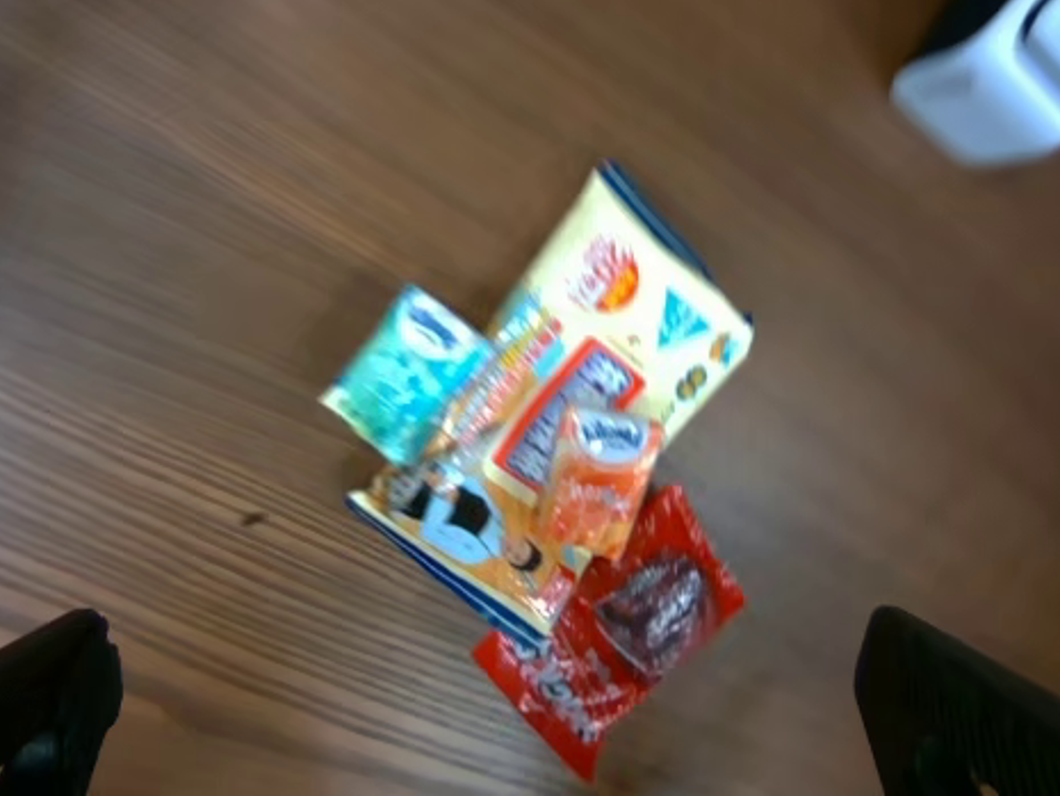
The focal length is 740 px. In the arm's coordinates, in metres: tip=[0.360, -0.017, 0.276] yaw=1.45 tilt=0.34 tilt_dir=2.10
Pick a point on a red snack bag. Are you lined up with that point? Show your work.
Red snack bag: pixel (653, 600)
Where the gripper would land: (329, 309)
Gap right in the picture ≈ 0.175 m
Gap up in the picture ≈ -0.170 m
Picture right, in the arm's axes = (cos(yaw), sin(yaw)) = (cos(1.45), sin(1.45)) = (0.121, 0.993)
Picture up, in the arm's axes = (-sin(yaw), cos(yaw)) = (-0.993, 0.121)
Move = gap right × picture right + gap up × picture up = 0.175 × (0.121, 0.993) + (-0.170) × (-0.993, 0.121) = (0.190, 0.153) m
Target = tip + move = (0.360, -0.017) + (0.190, 0.153) = (0.550, 0.136) m
Distance to move = √(0.190² + 0.153²) = 0.244 m
Lined up (within 0.02 m)? 0.244 ≥ 0.02, so no
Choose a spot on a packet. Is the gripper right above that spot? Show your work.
Packet: pixel (607, 450)
Where the gripper would land: (329, 309)
Gap right in the picture ≈ 0.128 m
Gap up in the picture ≈ -0.064 m
Picture right, in the arm's axes = (cos(yaw), sin(yaw)) = (cos(1.45), sin(1.45)) = (0.121, 0.993)
Picture up, in the arm's axes = (-sin(yaw), cos(yaw)) = (-0.993, 0.121)
Move = gap right × picture right + gap up × picture up = 0.128 × (0.121, 0.993) + (-0.064) × (-0.993, 0.121) = (0.079, 0.119) m
Target = tip + move = (0.360, -0.017) + (0.079, 0.119) = (0.439, 0.102) m
Distance to move = √(0.079² + 0.119²) = 0.143 m
Lined up (within 0.02 m)? 0.143 ≥ 0.02, so no
